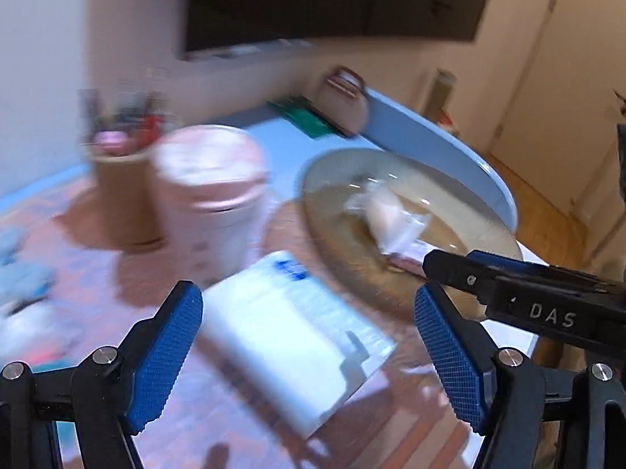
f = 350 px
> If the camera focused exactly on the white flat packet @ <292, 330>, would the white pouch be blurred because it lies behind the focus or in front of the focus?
behind the focus
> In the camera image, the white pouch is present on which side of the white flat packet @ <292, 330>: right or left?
right
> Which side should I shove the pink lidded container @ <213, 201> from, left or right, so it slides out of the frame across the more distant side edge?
left
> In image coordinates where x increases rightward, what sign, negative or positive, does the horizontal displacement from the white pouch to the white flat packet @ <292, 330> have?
negative
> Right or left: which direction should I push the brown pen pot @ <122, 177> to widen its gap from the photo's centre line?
left
